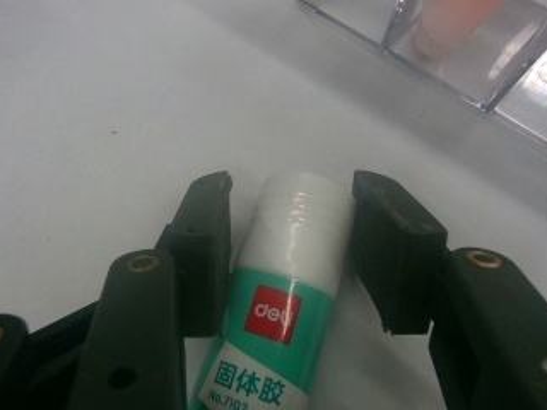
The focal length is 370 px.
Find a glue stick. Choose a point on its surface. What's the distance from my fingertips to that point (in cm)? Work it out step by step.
Where the fingertips would meet: pixel (293, 226), depth: about 11.2 cm
Glue stick: pixel (258, 368), depth: about 7.7 cm
Forward = object depth - fingertip depth = 7.7 - 11.2 = -3.5 cm
Right of the fingertips: about -1.0 cm
Down from the fingertips: about 2.8 cm
Straight-line distance = sqrt(forward^2 + right^2 + down^2) = sqrt((-3.5)^2 + (-1.0)^2 + 2.8^2) = 4.6 cm
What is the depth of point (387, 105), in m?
0.125
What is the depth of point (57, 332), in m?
0.061
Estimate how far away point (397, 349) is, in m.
0.097
